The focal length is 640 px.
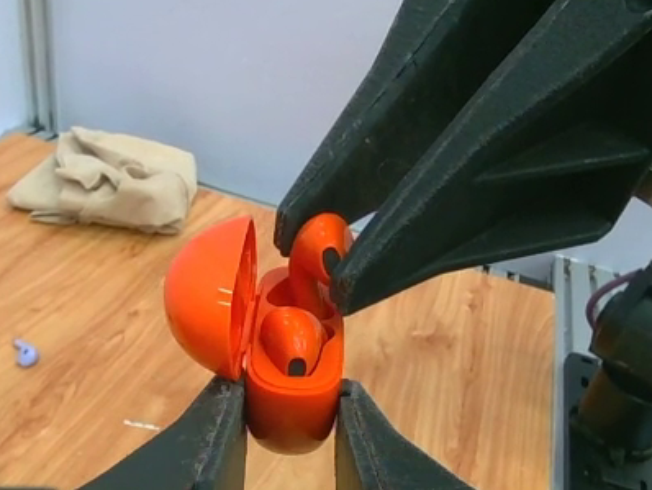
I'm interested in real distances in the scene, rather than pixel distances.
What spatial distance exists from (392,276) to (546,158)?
42 millimetres

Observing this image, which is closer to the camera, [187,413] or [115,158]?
[187,413]

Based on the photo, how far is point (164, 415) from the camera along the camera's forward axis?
0.459 metres

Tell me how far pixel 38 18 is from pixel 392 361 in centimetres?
65.9

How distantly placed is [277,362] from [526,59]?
7.5 centimetres

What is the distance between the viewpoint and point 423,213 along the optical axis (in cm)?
12.8

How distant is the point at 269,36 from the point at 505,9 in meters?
0.681

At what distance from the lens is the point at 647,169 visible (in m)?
0.153

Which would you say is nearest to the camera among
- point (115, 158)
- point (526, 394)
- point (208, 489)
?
point (208, 489)

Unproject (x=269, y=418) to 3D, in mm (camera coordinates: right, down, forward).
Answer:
(-11, 35, 125)

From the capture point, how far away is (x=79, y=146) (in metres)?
0.751

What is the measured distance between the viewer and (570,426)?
51.9cm

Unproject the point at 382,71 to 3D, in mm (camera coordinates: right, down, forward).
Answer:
(12, -36, 140)

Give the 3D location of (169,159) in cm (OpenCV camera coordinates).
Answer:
(-19.2, -10.3, 78.8)

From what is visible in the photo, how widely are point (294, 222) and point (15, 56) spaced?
857 millimetres

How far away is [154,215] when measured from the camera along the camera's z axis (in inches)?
25.54

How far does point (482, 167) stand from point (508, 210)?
0.026 m

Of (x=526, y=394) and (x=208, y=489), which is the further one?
(x=526, y=394)

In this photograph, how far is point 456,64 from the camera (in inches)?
5.84

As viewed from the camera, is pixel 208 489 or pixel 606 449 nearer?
pixel 208 489

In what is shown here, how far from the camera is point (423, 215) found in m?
0.128

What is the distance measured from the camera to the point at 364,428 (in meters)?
0.106

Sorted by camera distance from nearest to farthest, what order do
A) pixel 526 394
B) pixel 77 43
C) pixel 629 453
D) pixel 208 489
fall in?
pixel 208 489 < pixel 629 453 < pixel 526 394 < pixel 77 43
